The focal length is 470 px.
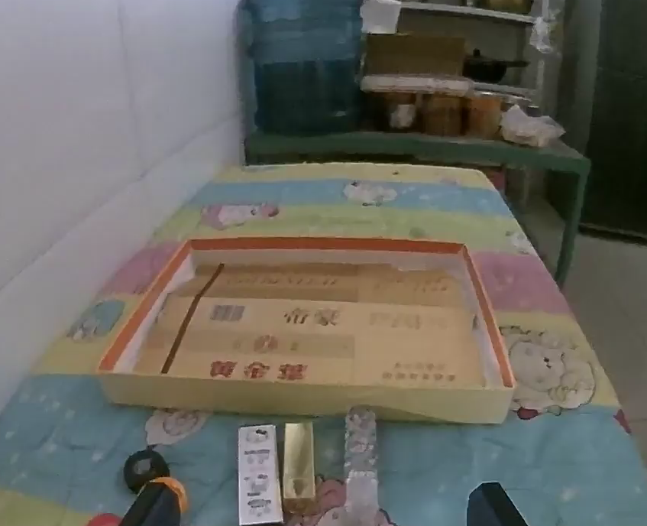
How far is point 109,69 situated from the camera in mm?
498

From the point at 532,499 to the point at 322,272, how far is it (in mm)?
308

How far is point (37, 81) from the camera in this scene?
37.3cm

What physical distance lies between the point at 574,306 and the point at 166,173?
4.283 ft

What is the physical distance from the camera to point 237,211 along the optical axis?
67.6 centimetres

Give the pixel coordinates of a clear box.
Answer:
[360, 460]

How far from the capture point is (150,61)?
603 millimetres

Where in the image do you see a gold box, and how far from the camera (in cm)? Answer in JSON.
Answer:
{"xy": [299, 468], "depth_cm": 25.5}

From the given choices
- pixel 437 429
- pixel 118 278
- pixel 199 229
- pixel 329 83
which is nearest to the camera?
pixel 437 429

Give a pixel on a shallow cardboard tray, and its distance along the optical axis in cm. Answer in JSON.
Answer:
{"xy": [305, 403], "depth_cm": 30.4}

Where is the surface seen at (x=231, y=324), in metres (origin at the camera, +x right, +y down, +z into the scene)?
(-0.080, 0.052, 0.403)

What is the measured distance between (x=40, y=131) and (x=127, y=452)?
12.43 inches

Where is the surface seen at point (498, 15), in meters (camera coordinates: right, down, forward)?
(0.735, -1.120, 1.762)

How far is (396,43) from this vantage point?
1.08m

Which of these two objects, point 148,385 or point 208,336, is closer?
point 148,385

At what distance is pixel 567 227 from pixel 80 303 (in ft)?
3.53

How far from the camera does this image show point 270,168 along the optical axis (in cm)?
87.8

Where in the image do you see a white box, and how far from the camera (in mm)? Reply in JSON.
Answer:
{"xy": [260, 479], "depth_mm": 253}

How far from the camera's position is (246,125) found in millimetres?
1080

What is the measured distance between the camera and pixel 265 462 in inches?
10.46

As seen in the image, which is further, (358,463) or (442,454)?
(442,454)
